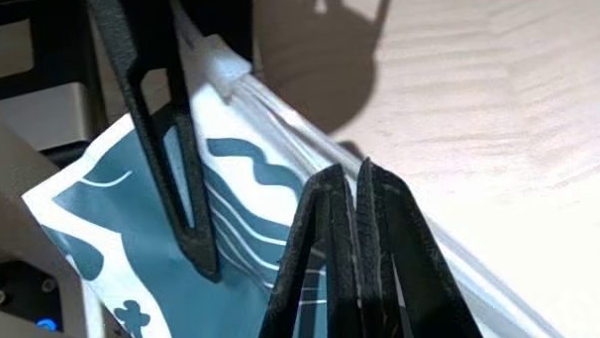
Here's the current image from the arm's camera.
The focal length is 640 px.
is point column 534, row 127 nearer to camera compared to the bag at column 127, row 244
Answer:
nope
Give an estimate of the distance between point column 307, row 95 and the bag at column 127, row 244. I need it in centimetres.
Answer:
Close to 20.2 centimeters.
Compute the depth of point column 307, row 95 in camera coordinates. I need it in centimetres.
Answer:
36.9 centimeters.
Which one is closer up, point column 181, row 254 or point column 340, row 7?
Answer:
Point column 181, row 254, it seems.
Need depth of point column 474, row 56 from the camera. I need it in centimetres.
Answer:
36.1 centimeters or so.
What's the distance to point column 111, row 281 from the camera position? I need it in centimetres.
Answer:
It's about 18.4 centimeters away.
